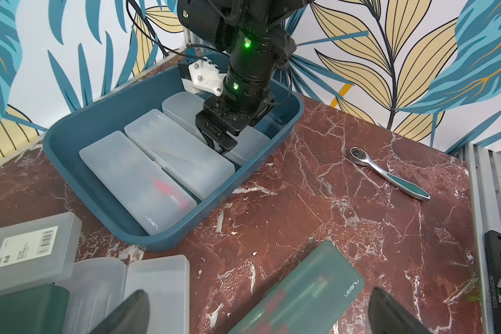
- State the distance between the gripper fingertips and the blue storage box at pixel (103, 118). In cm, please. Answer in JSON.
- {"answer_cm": 39.7}
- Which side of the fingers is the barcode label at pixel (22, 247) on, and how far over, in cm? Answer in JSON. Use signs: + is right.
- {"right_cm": -26.5}
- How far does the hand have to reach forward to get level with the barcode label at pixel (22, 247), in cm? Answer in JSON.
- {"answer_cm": 13.3}
